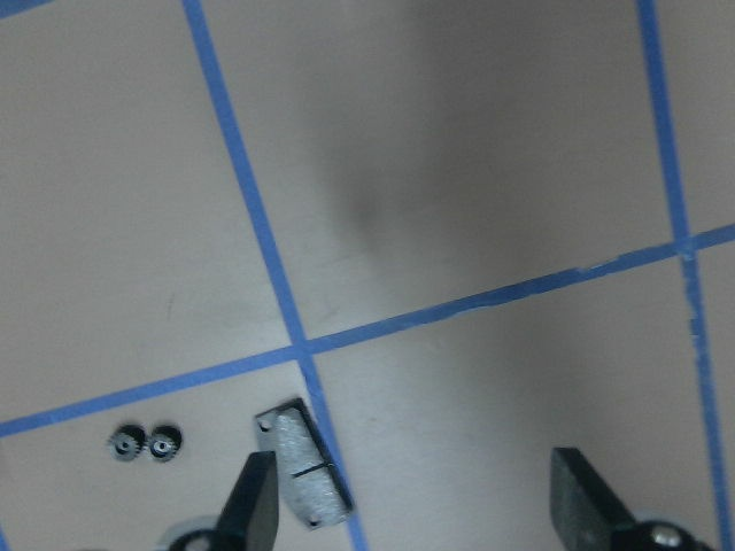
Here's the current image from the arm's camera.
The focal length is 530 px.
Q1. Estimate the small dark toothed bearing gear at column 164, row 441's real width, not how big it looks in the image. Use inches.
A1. 0.8

